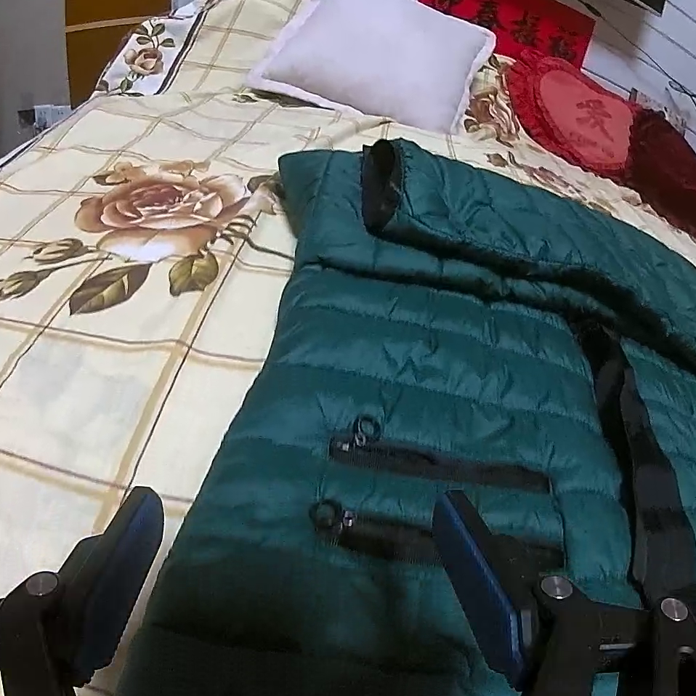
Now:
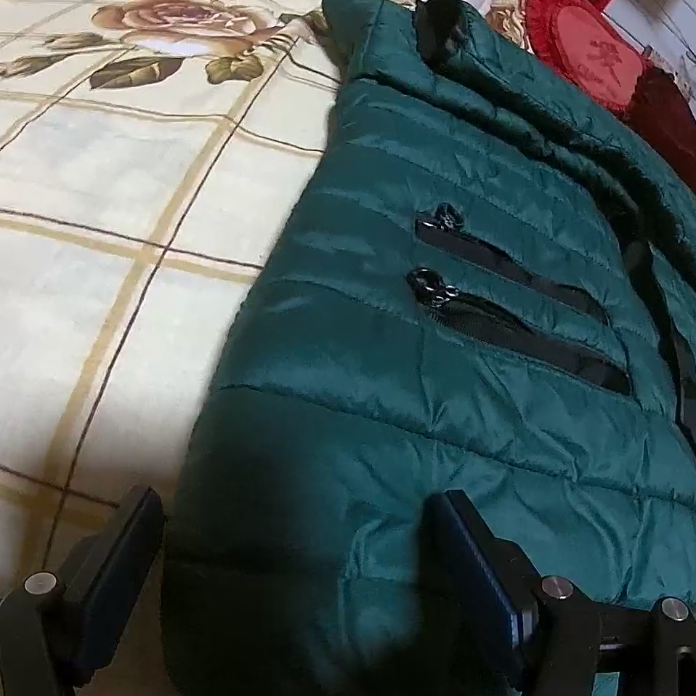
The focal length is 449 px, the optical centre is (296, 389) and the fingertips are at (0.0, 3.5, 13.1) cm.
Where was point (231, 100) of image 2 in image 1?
[184, 319]
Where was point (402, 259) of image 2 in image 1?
[310, 489]
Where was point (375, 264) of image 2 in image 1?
[282, 500]
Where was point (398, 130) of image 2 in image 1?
[328, 332]
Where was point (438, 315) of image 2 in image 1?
[335, 544]
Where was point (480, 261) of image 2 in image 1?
[396, 468]
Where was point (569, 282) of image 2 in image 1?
[503, 458]
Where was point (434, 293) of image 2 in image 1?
[334, 523]
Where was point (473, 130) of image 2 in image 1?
[419, 296]
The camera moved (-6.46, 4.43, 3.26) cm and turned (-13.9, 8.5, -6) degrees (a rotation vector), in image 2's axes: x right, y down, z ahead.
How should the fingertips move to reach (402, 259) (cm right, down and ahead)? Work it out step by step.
Same point in image 1: (310, 489)
Lens distortion: small
With the camera's turn undone = (310, 489) rotated by (13.9, -8.5, 6) degrees = (239, 376)
Disparity in x = 239 - 402 = -163 px
Pixels from centre = 239 - 296 = -57 px
Depth = (focal length * move right - pixels from centre * move ahead) / disparity = (449 * (-6.46) - (-57) * 3.26) / (-163) = (-2900.54 - (-185.82)) / (-163) = -2714.72 / (-163) = 16.7 cm
Right of the camera ≈ 4.1 cm
Down from the camera ≈ -5.1 cm
From the fingertips = (right, down, depth) - fingertips = (4.1, -5.1, 16.7) - (0.0, 3.5, 13.1) = (4.1, -8.6, 3.6) cm
Is that point where the fingertips would close? no
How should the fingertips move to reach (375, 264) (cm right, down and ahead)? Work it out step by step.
Same point in image 1: (282, 500)
Lens distortion: small
With the camera's turn undone = (282, 500) rotated by (13.9, -8.5, 6) degrees = (210, 384)
Disparity in x = 210 - 375 = -165 px
Pixels from centre = 210 - 296 = -86 px
Depth = (focal length * move right - pixels from centre * move ahead) / disparity = (449 * (-6.46) - (-86) * 3.26) / (-165) = (-2900.54 - (-280.36)) / (-165) = -2620.18 / (-165) = 15.9 cm
Right of the camera ≈ 2.9 cm
Down from the camera ≈ -4.6 cm
From the fingertips = (right, down, depth) - fingertips = (2.9, -4.6, 15.9) - (0.0, 3.5, 13.1) = (2.9, -8.1, 2.8) cm
Is that point where the fingertips would close? no
